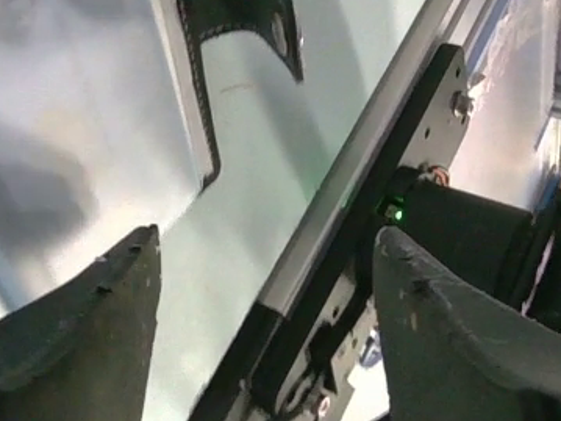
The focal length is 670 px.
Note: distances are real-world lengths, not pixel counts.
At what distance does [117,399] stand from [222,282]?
12.3cm

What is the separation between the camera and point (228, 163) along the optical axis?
21.2 centimetres

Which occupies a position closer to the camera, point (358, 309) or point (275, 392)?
point (275, 392)

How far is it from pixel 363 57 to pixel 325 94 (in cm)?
3.1

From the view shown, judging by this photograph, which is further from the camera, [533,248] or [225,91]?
[533,248]

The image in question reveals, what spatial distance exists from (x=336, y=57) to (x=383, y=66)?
44mm

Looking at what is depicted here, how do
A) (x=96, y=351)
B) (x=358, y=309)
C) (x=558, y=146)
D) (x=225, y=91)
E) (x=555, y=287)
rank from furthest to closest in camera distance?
(x=558, y=146)
(x=358, y=309)
(x=555, y=287)
(x=225, y=91)
(x=96, y=351)

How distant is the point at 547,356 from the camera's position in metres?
0.080

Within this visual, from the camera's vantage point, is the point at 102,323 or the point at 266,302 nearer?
the point at 102,323

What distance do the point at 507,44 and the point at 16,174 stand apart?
1.180 ft

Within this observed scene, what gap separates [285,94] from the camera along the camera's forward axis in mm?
227

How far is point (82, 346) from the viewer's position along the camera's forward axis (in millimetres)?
87

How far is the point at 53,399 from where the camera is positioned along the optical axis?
0.077 meters

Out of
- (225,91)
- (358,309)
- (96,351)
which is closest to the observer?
(96,351)

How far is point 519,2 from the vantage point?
16.22 inches

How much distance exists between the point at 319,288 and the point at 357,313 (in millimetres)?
31

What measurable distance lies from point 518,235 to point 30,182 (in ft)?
0.680

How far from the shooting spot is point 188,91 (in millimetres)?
172

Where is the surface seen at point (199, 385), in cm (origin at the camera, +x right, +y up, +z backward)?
(-2.8, -6.0, -23.7)

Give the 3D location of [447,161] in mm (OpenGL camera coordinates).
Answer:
(91, 27, -365)

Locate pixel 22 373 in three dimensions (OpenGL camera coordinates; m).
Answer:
(-0.027, -0.017, -0.073)

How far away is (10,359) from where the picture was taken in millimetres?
78

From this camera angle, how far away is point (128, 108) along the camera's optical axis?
15.5 centimetres
